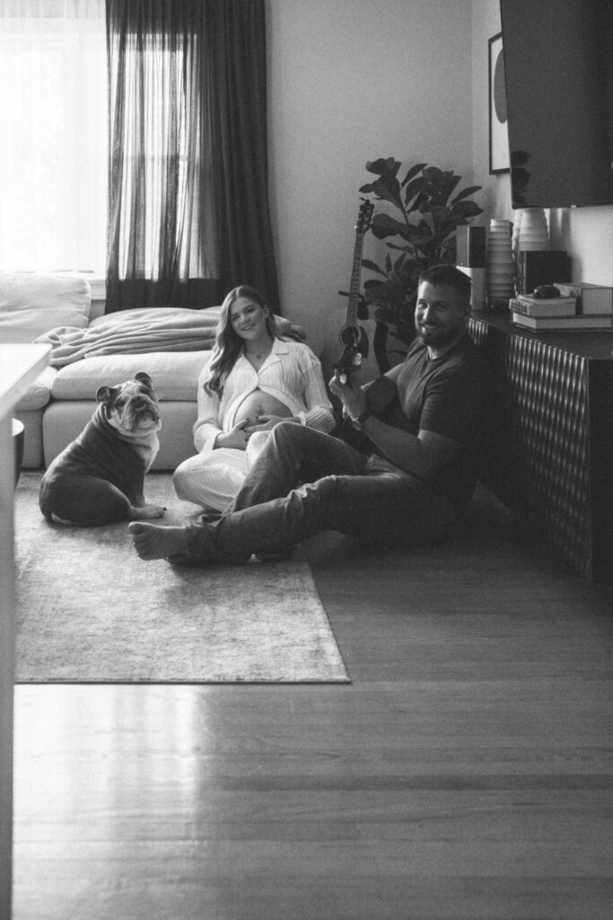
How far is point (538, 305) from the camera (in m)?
3.475
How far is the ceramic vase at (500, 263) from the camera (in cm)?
437.5
